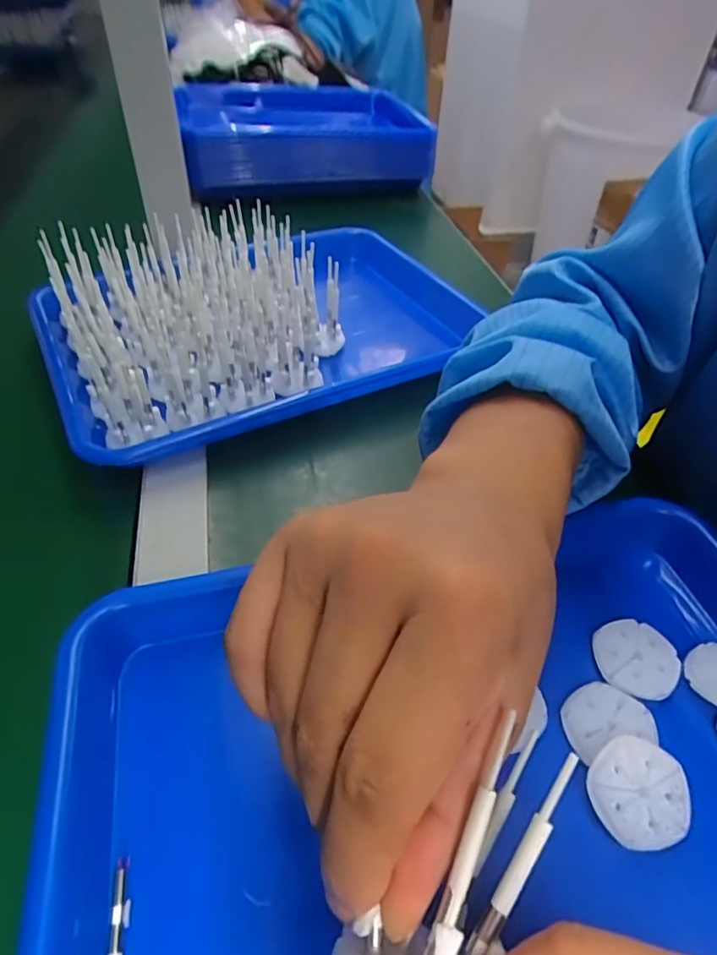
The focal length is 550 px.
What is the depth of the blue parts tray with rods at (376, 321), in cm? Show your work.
Edge pixels: (55, 397), (482, 312)
True size ≈ 33.7 cm
Apparent size = √((482 - 55)² + (397 - 312)²) = 435 px
Distance from the camera = focal length · true size / apparent size = 550 · 33.7 / 435 = 42.6 cm
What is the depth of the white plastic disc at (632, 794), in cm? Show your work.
Edge pixels: (637, 736), (637, 851)
True size ≈ 4.5 cm
Apparent size = 851 - 736 = 115 px
Distance from the camera = focal length · true size / apparent size = 550 · 4.5 / 115 = 21.5 cm
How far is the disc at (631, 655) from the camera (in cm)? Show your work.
Edge pixels: (594, 661), (680, 661)
True size ≈ 4.1 cm
Apparent size = 680 - 594 = 86 px
Distance from the camera = focal length · true size / apparent size = 550 · 4.1 / 86 = 26.2 cm
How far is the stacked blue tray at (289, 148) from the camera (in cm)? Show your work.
Edge pixels: (181, 142), (436, 128)
True size ≈ 35.2 cm
Apparent size = √((436 - 181)² + (142 - 128)²) = 255 px
Distance from the camera = focal length · true size / apparent size = 550 · 35.2 / 255 = 75.9 cm
